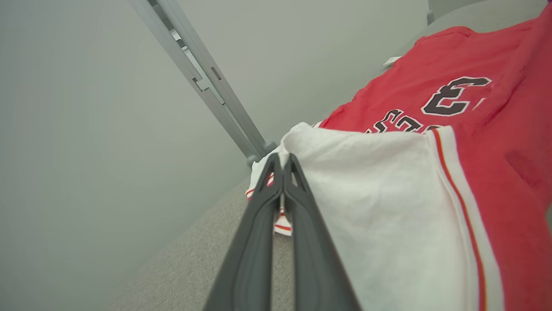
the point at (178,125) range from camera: 21 inches
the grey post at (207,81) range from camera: 21 inches
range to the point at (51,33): 15 inches
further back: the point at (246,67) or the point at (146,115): the point at (246,67)
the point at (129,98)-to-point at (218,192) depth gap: 6 inches
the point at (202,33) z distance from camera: 20 inches
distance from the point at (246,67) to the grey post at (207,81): 4 inches
